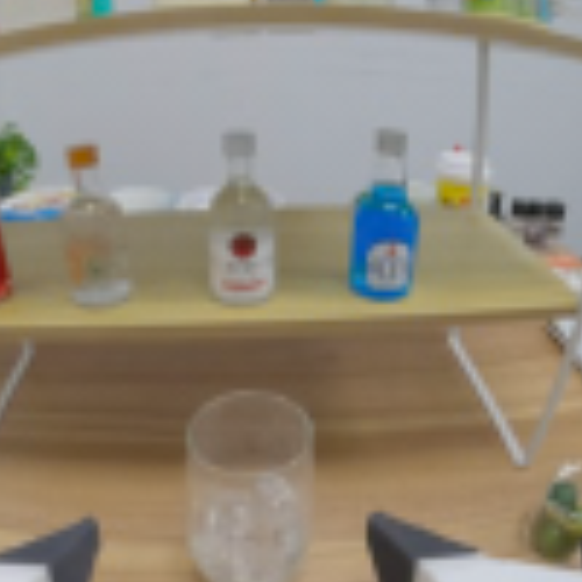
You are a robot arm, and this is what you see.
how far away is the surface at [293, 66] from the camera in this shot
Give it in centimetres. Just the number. 190.9
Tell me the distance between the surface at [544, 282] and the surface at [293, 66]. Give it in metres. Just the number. 1.814
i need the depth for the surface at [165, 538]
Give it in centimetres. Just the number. 32.4
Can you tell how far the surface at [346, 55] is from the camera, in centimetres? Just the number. 190.6
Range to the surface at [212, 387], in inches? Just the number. 19.0
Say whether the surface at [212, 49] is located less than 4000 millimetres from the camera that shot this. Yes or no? yes
